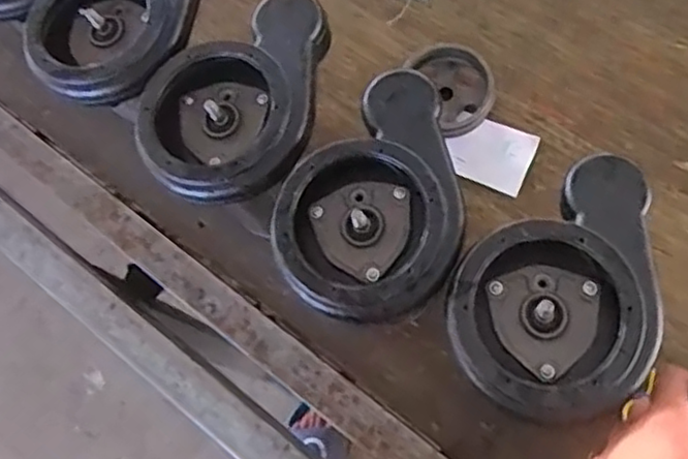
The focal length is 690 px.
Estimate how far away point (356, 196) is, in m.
0.439
